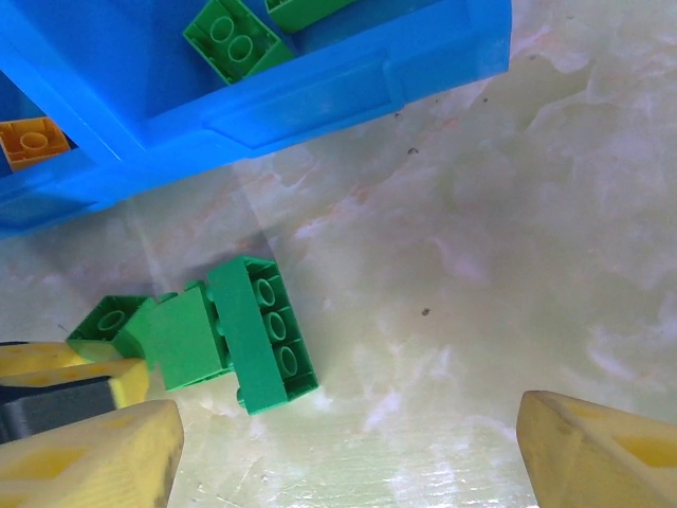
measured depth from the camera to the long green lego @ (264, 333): 16.8 centimetres
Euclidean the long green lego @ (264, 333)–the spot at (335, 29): 15.0 centimetres
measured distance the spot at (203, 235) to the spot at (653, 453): 20.2 centimetres
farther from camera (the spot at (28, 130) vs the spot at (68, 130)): the spot at (28, 130)
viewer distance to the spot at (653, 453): 7.0 centimetres
